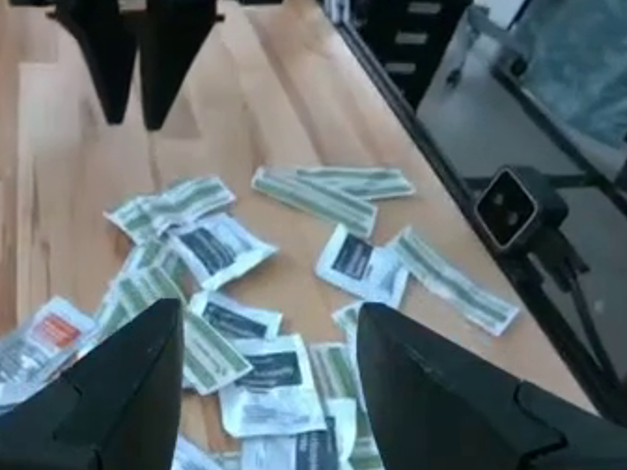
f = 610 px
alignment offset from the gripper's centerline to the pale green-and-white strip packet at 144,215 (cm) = 6 left and 7 down
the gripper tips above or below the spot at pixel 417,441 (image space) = above
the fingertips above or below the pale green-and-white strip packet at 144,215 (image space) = below
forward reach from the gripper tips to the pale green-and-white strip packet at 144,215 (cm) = 27
